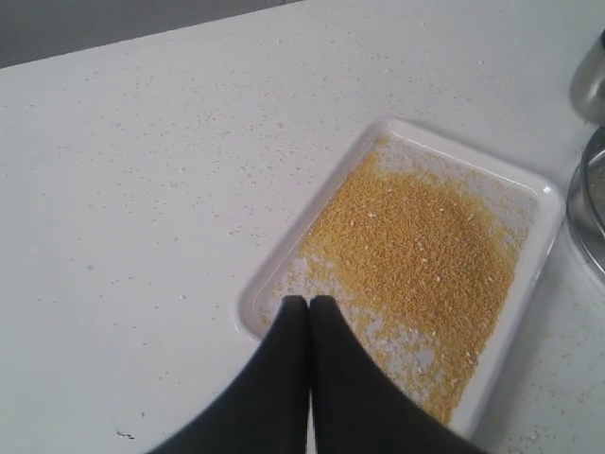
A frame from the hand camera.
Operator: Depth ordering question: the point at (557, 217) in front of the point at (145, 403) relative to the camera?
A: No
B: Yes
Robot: A: No
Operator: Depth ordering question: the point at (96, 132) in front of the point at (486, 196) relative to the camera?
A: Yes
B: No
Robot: B: No
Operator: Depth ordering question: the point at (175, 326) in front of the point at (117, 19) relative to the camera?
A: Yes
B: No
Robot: A: Yes
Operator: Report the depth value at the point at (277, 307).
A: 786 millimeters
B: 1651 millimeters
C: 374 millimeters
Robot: C: 374 millimeters
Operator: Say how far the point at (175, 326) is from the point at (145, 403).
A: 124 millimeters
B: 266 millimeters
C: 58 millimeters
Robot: C: 58 millimeters
